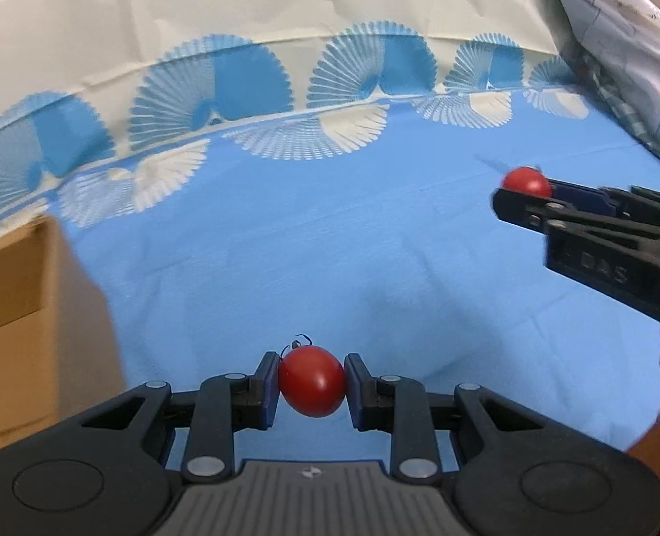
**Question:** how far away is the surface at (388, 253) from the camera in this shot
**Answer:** 387 millimeters

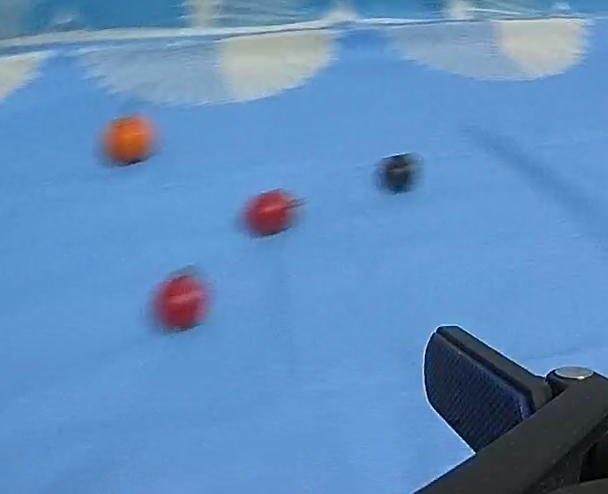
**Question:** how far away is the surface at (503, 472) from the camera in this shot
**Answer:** 73 millimeters

